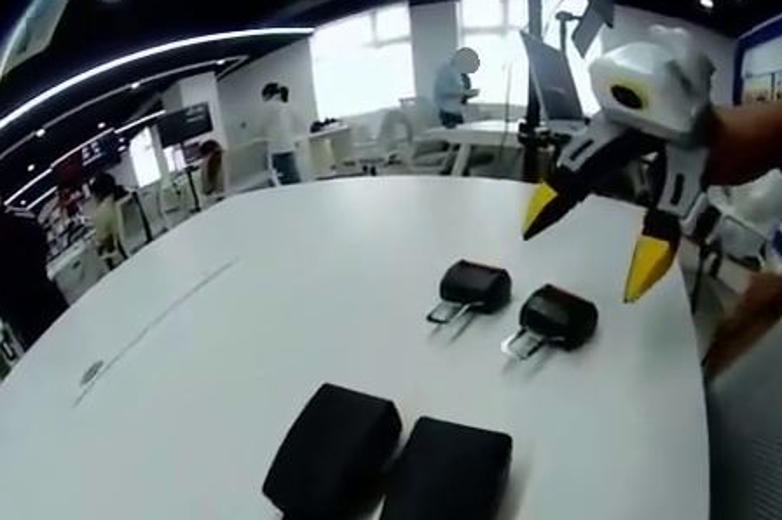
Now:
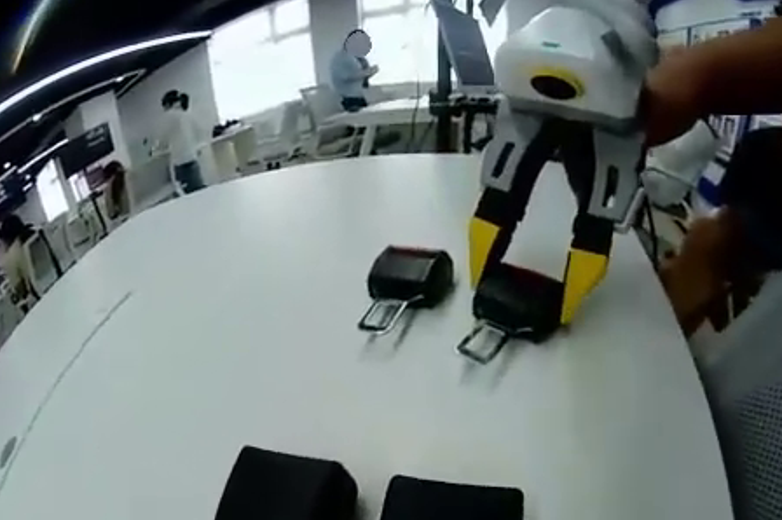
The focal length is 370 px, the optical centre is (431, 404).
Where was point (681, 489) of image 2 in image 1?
[669, 486]
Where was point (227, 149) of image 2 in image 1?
[324, 146]
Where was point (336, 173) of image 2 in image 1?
[428, 188]
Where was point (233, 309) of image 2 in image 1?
[325, 292]
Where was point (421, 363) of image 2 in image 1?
[472, 354]
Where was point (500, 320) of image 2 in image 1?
[539, 329]
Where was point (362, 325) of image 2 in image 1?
[429, 317]
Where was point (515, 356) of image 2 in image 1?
[549, 359]
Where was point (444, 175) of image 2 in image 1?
[523, 202]
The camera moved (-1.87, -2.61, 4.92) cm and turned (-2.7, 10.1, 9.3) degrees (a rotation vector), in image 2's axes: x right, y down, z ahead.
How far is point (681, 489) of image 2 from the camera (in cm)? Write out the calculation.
Same point in image 1: (669, 486)
Lens distortion: too large to triangulate
Depth ≈ 15.9 cm
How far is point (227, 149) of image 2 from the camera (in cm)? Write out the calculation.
Same point in image 1: (324, 146)
Lens distortion: too large to triangulate
Depth ≈ 232.7 cm
